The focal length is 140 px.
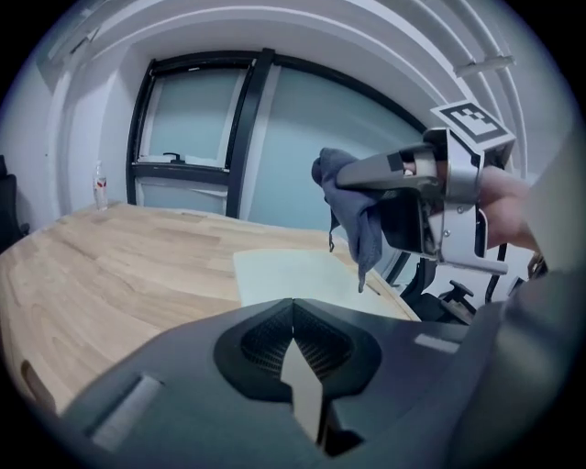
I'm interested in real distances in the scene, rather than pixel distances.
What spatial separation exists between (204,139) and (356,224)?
1.07m

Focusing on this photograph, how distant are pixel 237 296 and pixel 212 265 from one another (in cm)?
10.9

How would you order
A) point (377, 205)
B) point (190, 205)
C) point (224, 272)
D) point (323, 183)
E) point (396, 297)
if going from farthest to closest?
point (190, 205) → point (396, 297) → point (224, 272) → point (323, 183) → point (377, 205)

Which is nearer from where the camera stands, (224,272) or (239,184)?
(224,272)

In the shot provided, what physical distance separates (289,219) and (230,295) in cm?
82.2

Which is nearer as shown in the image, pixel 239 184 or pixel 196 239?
pixel 196 239

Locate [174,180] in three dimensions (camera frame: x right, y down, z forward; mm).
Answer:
(-837, -379, 764)

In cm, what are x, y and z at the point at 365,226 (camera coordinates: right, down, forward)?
(7.3, -0.8, 12.9)

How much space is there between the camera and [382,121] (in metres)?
0.77

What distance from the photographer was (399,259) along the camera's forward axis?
4.253 feet

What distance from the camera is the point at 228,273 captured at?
11.24 inches

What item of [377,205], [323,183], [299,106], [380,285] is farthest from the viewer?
[299,106]

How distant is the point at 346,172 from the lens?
14.0 cm

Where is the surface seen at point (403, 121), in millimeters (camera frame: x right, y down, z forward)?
(923, -939, 770)

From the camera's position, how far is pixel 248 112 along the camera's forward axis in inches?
24.14

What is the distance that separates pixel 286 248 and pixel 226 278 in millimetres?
226

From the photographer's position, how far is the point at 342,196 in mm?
143

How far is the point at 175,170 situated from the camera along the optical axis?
28.09 inches

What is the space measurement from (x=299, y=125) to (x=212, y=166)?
63.1cm

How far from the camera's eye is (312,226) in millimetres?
1063

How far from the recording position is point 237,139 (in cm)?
67.0

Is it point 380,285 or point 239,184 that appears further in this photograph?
point 239,184

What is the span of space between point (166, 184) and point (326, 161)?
46.22 inches
